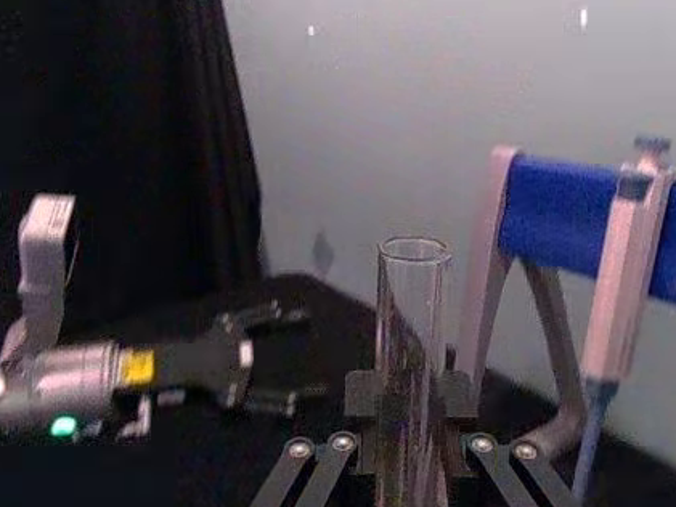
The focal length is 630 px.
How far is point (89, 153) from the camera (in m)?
0.99
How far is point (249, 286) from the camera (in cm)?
98.5
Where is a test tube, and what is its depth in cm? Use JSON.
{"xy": [416, 417], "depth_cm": 14.2}
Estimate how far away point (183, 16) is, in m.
1.03
